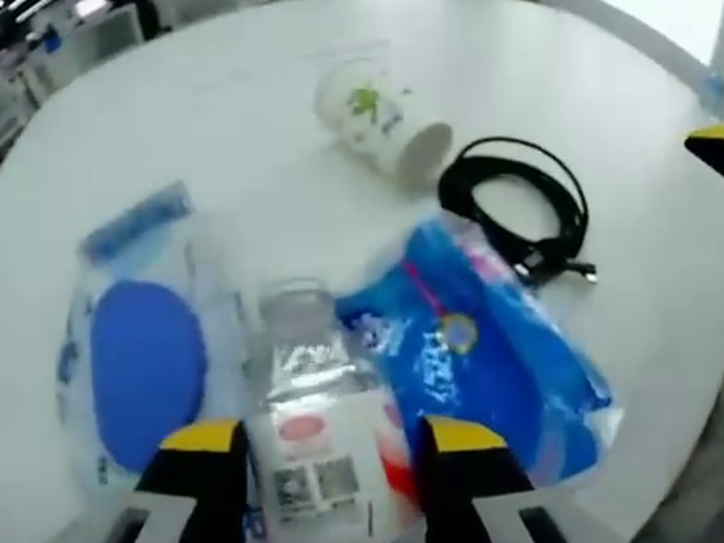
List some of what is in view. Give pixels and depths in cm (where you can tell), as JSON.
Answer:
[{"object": "clear plastic bottle", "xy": [314, 431]}, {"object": "white cup", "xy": [381, 117], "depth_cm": 18.8}, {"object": "blue disc", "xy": [138, 359], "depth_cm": 13.7}, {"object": "white table", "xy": [175, 117], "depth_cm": 29.7}, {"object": "blue pack", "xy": [490, 359], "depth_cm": 13.1}, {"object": "coiled black cable", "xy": [518, 203]}]

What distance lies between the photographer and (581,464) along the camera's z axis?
0.299 ft

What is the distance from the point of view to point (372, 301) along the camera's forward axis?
0.15 meters

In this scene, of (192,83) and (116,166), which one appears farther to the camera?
(192,83)

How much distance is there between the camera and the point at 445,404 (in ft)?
0.41

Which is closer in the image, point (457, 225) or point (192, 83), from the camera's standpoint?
point (457, 225)

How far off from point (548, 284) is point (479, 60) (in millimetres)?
373

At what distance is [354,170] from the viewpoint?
0.753 ft

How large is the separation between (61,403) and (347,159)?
258 mm

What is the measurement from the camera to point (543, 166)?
0.24 meters

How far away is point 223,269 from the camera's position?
0.18 m

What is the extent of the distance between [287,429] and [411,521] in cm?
4.7

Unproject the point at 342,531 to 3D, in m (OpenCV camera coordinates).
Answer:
(-0.003, 0.072, 0.071)

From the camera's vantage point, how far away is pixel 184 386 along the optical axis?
13.2 centimetres

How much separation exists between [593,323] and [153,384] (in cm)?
24.4

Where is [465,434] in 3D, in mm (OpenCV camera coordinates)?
(31, 47, 84)

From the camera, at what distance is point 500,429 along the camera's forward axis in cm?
11.4

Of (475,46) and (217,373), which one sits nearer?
(217,373)
